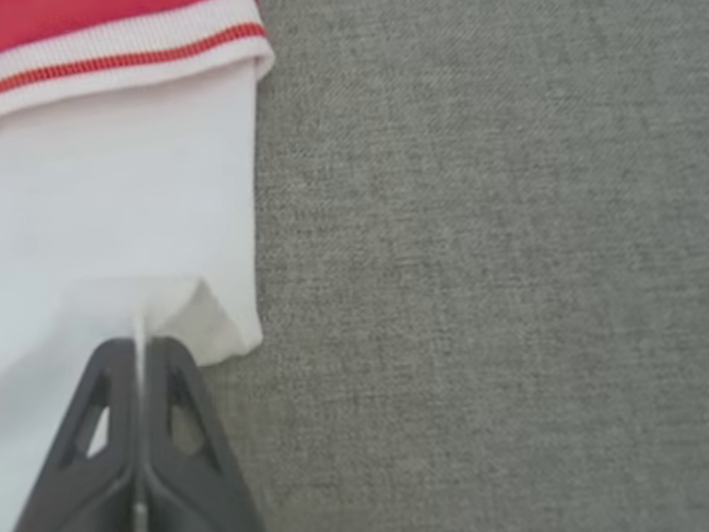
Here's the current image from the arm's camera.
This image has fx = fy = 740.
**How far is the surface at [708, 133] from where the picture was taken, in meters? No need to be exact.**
0.15 meters, roughly.

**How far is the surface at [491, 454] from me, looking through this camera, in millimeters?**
Looks like 129 millimeters.

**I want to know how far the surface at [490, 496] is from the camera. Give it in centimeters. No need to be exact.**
It's roughly 13 centimeters from the lens.

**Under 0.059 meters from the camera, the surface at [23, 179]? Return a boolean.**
false

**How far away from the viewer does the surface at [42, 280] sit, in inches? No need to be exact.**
Roughly 5 inches.

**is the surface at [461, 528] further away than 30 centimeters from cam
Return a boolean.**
false

